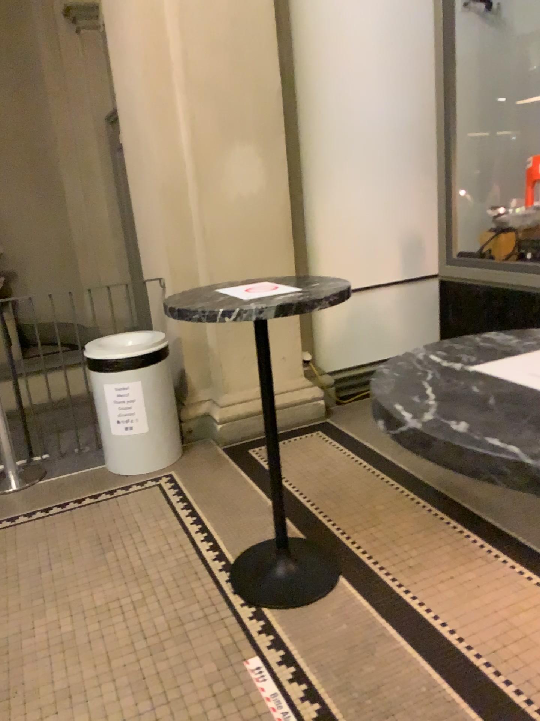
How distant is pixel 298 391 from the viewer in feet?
12.6

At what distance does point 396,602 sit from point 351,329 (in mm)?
2359

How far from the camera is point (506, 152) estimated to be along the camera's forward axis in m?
4.44

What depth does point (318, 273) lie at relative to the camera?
13.2ft

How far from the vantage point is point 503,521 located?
2373mm

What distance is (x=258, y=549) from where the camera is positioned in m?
2.43

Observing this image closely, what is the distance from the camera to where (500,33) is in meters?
4.28

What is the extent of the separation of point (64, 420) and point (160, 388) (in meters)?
0.77

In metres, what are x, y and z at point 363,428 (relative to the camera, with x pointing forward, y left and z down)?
(3.60, -0.57, 0.46)

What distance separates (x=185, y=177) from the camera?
10.7 feet

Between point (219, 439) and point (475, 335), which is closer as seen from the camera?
point (475, 335)

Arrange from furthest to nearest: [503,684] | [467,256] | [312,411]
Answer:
[312,411] > [467,256] > [503,684]

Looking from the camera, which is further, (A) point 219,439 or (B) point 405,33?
(B) point 405,33

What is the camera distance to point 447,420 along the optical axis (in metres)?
0.78

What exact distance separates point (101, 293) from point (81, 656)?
7.11 feet

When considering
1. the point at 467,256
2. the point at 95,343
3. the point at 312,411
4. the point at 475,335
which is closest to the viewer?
the point at 475,335

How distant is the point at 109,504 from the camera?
9.81 ft

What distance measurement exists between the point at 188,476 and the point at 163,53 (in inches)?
89.3

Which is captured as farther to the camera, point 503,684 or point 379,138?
point 379,138

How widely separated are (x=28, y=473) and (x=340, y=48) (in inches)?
127

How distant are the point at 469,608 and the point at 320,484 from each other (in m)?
1.07

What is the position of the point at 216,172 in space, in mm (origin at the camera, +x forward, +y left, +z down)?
(3303, 291, -1008)

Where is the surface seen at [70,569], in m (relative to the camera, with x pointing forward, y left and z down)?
(2.46, 0.83, 0.90)
